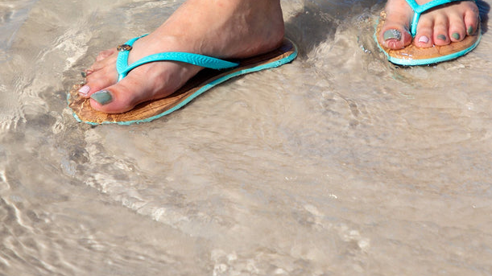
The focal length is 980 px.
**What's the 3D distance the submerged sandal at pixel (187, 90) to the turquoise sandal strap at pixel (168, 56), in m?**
I'd say 0.042 m.

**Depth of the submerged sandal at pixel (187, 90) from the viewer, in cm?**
98.1 cm from the camera.

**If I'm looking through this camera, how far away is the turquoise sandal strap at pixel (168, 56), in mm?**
964 mm from the camera.

